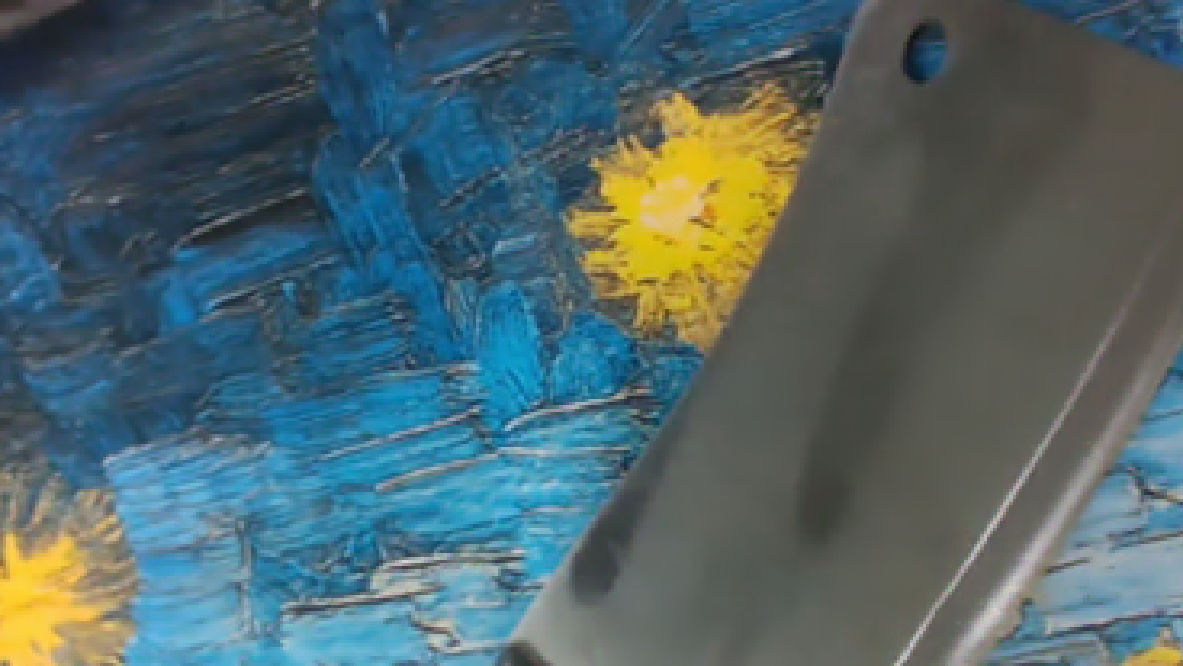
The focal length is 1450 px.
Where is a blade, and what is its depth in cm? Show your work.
Location: (766, 622)
Opposite edges: (734, 318), (1077, 509)
Apparent size = √((1077 - 734)² + (509 - 318)²) = 393 px
Physical size ≈ 7.9 cm
Distance from the camera = focal length · physical size / apparent size = 1450 · 7.9 / 393 = 29.1 cm
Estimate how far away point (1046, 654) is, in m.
0.295
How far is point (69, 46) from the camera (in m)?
0.298
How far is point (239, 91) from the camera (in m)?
0.299
